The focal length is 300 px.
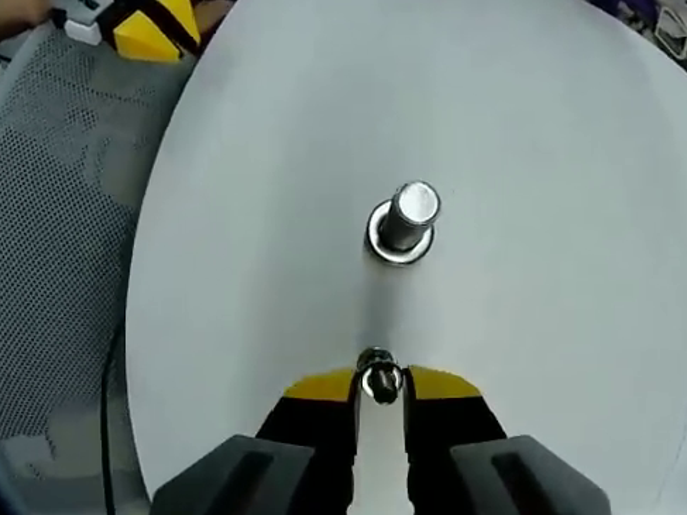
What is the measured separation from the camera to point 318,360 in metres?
0.17

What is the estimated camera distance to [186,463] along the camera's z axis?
6.34 inches

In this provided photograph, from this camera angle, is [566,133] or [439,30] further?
[439,30]

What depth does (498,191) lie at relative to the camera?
173 mm

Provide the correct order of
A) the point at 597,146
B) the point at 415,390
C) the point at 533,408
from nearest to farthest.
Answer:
1. the point at 415,390
2. the point at 533,408
3. the point at 597,146

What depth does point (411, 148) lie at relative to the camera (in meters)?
0.18

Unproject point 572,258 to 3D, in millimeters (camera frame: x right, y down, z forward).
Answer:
(157, 4, 163)

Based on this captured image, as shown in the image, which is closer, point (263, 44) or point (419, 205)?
point (419, 205)

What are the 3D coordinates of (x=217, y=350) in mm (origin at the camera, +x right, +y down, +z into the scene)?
(-80, 59, 171)

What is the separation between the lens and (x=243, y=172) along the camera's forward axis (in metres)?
0.19

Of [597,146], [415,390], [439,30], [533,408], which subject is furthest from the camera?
[439,30]

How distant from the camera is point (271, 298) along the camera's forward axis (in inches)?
6.83

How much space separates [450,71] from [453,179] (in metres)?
0.10

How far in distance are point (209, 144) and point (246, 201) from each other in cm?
5.9

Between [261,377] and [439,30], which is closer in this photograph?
[261,377]

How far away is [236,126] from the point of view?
0.634 feet

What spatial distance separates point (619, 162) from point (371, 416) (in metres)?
0.29

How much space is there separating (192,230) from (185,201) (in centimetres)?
2.4

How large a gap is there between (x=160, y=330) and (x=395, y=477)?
18.4cm

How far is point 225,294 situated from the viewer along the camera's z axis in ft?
0.58

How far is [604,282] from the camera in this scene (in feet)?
0.52

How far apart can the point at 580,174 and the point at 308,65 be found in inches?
9.12

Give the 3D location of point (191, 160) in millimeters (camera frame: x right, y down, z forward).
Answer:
(-114, -70, 192)
